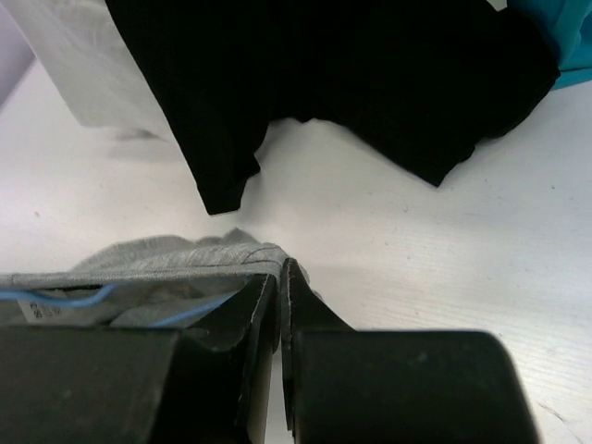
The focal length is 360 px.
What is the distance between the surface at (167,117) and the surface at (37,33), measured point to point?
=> Best guess: 0.194 meters.
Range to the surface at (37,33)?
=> Looks like 0.334 meters.
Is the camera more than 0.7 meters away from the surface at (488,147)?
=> no
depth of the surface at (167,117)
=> About 0.261 meters from the camera.
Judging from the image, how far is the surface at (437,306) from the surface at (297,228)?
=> Best guess: 0.153 meters.
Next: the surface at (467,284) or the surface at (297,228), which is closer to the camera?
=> The closer one is the surface at (467,284).
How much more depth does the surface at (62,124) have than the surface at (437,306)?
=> I'd say 0.281 meters.
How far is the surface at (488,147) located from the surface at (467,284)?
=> 0.141 meters
